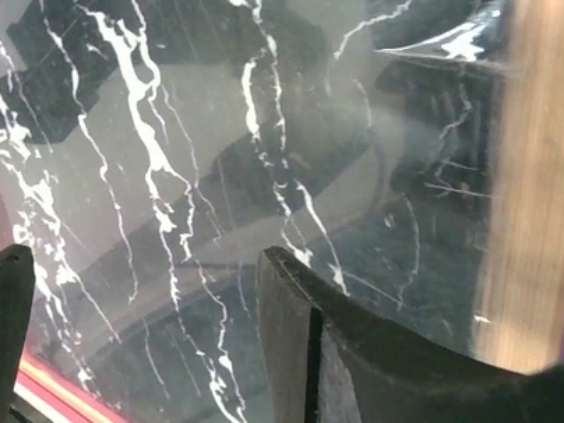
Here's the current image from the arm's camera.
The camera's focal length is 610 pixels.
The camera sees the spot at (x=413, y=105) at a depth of 16 cm.
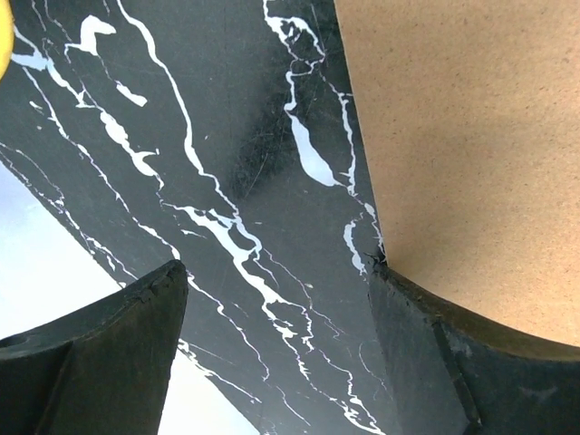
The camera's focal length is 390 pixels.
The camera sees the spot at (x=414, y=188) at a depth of 12 cm.
